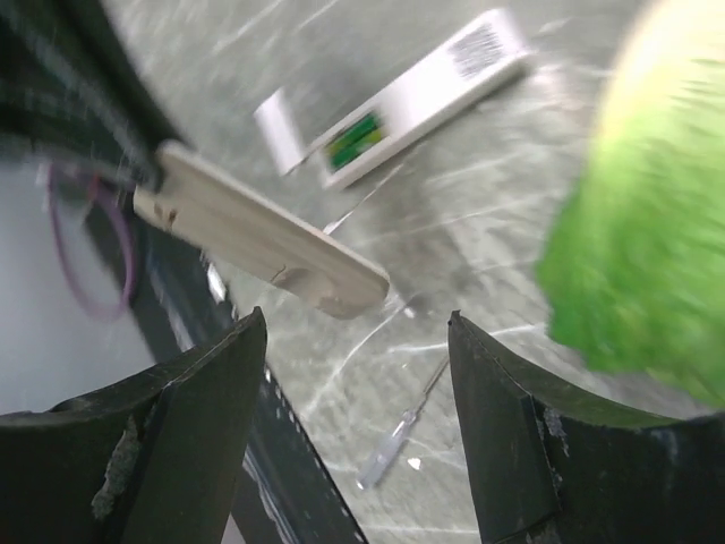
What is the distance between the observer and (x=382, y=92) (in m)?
0.287

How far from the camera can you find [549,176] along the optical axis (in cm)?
26.1

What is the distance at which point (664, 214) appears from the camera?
16.1cm

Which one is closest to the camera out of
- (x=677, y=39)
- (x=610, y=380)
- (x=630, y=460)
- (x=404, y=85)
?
(x=630, y=460)

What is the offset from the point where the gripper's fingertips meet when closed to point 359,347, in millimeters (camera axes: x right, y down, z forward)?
(-3, 39, 180)

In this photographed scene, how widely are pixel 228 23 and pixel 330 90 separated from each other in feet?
0.407

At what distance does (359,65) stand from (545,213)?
0.547ft

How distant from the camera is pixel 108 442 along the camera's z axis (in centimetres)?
6.2

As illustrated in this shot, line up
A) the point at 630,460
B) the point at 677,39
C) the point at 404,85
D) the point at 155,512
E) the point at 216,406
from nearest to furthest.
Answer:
the point at 630,460, the point at 155,512, the point at 216,406, the point at 677,39, the point at 404,85

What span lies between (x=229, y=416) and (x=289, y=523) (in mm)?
306

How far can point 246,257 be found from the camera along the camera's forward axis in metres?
0.218

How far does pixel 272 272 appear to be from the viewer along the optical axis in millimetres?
223

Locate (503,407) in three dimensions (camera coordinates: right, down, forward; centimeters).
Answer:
(2.6, 2.7, 8.7)

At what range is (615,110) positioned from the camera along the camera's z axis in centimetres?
18.1

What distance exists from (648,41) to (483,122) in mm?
110

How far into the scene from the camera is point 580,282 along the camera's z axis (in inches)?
7.89

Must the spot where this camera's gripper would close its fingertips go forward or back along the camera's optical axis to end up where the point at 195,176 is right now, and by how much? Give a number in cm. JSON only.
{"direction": "forward", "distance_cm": 4.7}

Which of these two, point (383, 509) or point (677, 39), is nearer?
point (677, 39)

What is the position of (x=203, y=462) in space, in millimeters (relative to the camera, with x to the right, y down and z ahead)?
(-36, 42, 96)

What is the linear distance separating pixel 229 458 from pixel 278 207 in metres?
0.127

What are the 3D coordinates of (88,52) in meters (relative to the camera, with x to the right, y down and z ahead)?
(-0.111, -0.085, 0.174)

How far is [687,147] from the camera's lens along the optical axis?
158 mm

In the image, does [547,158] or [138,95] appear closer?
[138,95]

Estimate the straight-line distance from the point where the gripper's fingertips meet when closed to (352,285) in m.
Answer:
0.081

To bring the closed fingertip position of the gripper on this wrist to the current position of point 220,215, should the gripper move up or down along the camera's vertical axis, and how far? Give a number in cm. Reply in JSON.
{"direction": "up", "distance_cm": 4.3}

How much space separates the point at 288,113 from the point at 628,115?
246 millimetres

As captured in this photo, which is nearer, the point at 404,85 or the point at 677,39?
the point at 677,39
